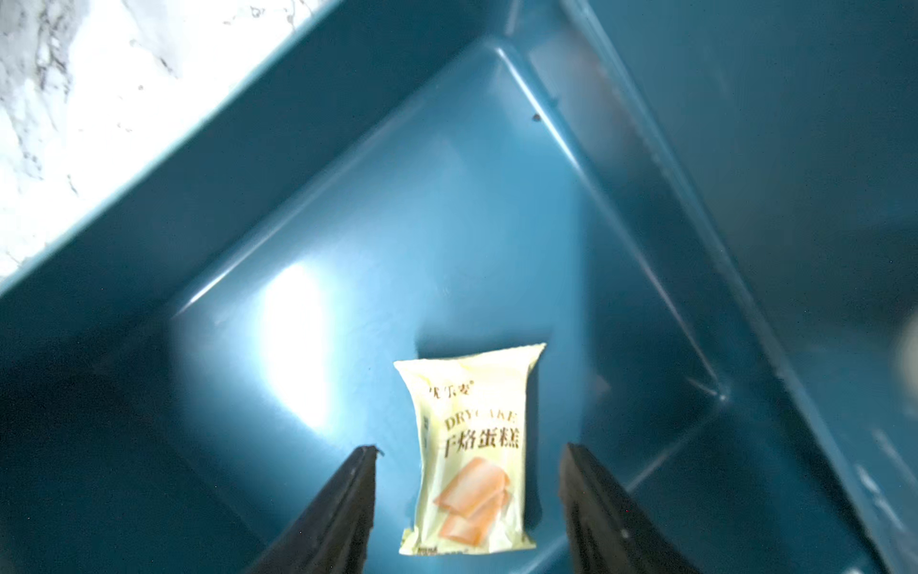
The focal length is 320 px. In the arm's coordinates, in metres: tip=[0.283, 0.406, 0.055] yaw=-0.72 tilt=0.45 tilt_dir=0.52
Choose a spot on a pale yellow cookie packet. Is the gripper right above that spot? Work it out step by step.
Pale yellow cookie packet: pixel (466, 391)
Where the gripper would land: (450, 421)
Error right in the picture ~ 0.006 m
Error up in the picture ~ 0.011 m
Picture right, in the arm's axes = (cos(yaw), sin(yaw)) = (cos(-0.72), sin(-0.72)) = (0.752, -0.659)
Picture up, in the arm's axes = (-sin(yaw), cos(yaw)) = (0.659, 0.752)
Move = error right * picture right + error up * picture up = 0.006 * (0.752, -0.659) + 0.011 * (0.659, 0.752) = (0.012, 0.004) m
Goal = tip + move = (0.283, 0.406) + (0.012, 0.004) = (0.295, 0.410) m
Length of the move = sqrt(0.012**2 + 0.004**2) = 0.013 m
Lined up (within 0.02 m)? 0.013 < 0.02, so yes
